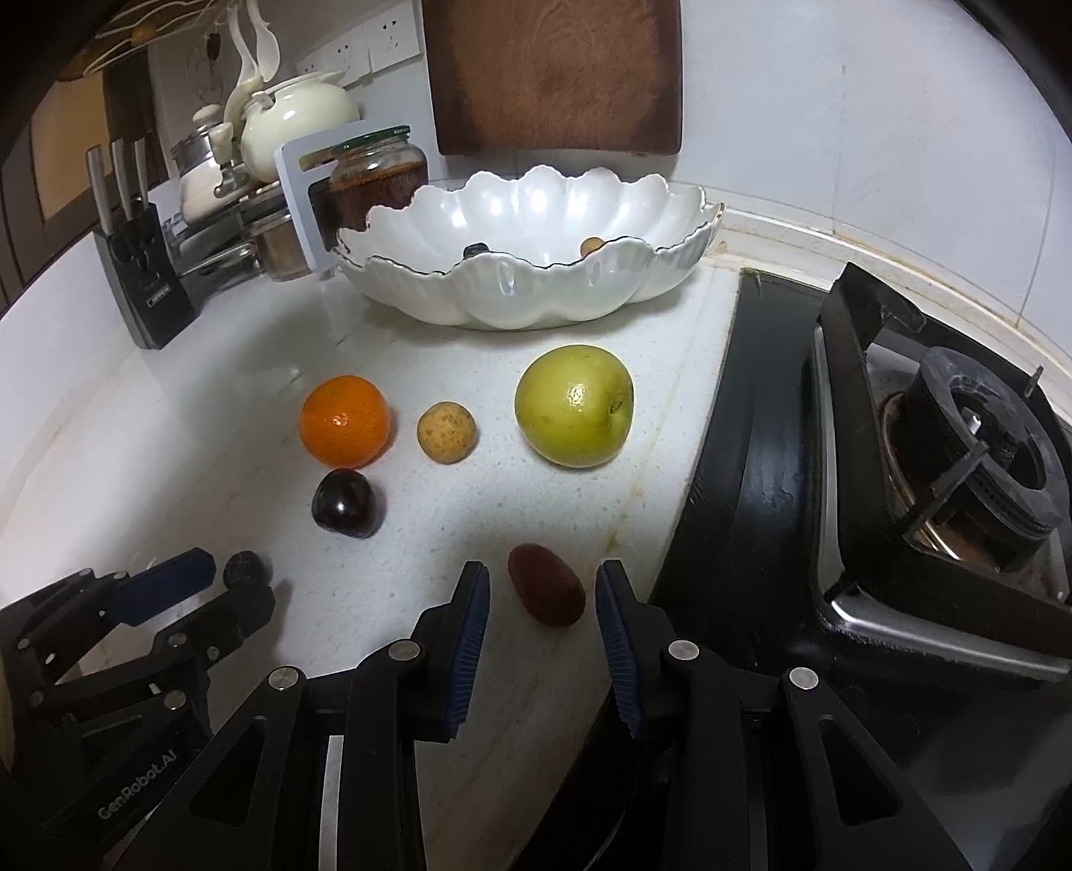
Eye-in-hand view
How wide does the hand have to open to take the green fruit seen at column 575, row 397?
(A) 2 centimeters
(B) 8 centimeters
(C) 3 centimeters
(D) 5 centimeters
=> (D) 5 centimeters
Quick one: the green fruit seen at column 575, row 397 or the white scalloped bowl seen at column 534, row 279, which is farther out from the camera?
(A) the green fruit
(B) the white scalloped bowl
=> (B) the white scalloped bowl
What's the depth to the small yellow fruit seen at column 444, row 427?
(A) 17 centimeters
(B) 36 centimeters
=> (A) 17 centimeters
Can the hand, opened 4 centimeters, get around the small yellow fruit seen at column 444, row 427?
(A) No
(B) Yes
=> (B) Yes
